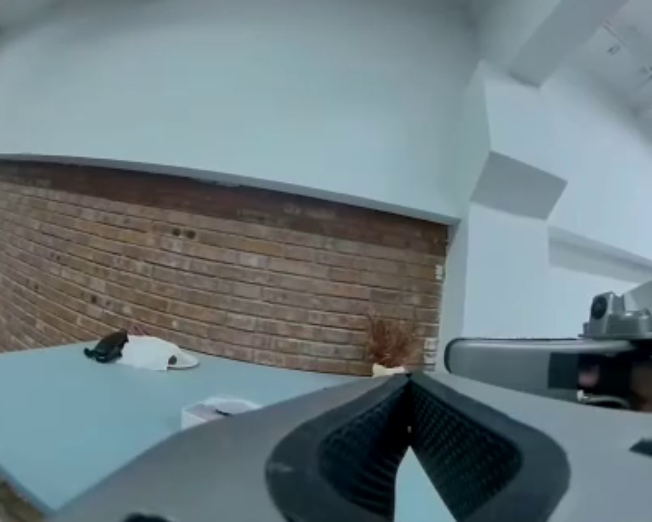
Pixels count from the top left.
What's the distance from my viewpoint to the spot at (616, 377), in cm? 6.2 centimeters
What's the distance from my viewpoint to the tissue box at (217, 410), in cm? 43.8 centimeters
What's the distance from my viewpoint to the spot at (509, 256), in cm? 78.3 centimeters
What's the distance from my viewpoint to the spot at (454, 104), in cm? 97.3 centimeters
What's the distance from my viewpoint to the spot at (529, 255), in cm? 77.7 centimeters
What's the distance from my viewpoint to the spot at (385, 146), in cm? 93.4 centimeters
